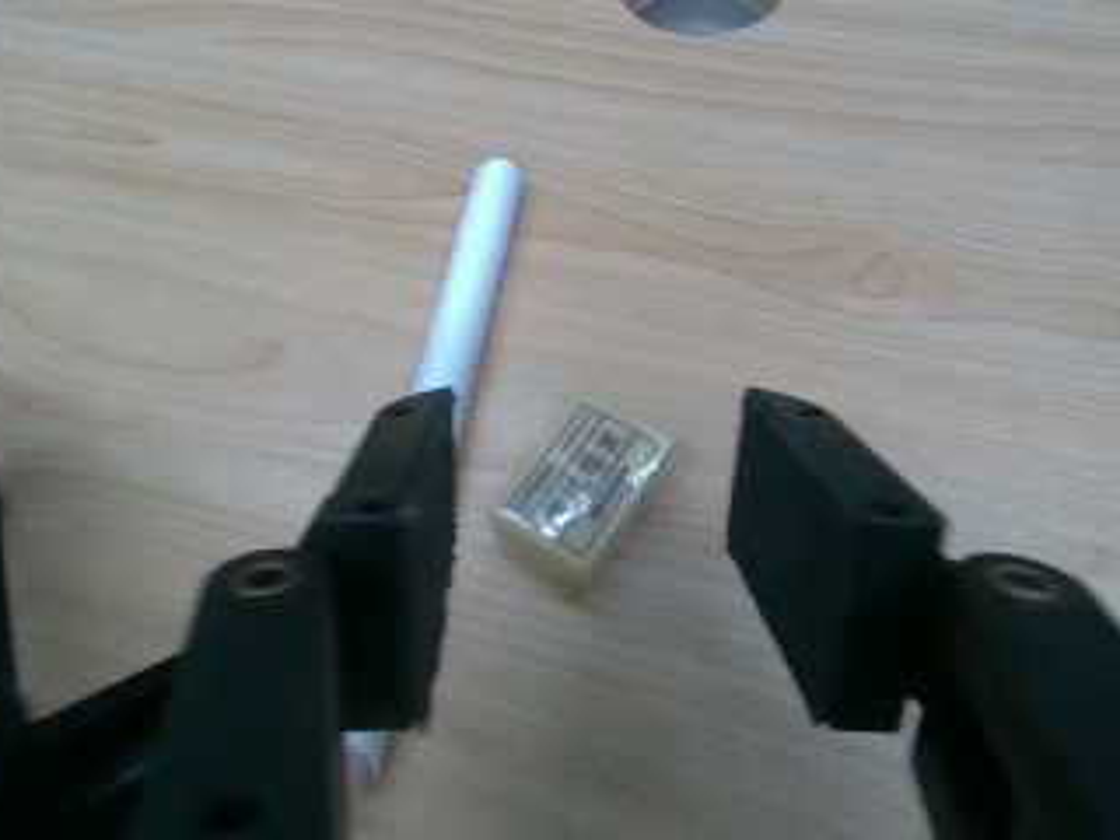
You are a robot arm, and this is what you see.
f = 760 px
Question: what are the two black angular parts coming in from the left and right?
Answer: They're the fingers of a gripper.

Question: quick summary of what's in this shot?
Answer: A black two-finger gripper is over a wood-grain surface with a small tan block with dark printing between its fingers and a long white rod-like object on the left.

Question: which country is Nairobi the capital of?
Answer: Nairobi is the capital of Kenya.

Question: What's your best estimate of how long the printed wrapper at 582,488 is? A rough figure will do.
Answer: 33 millimetres

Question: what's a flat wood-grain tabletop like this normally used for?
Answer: It's used for setting things down and working on.

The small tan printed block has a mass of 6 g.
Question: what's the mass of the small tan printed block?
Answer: Its mass is 6 g.

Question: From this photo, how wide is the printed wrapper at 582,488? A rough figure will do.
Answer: 22 millimetres

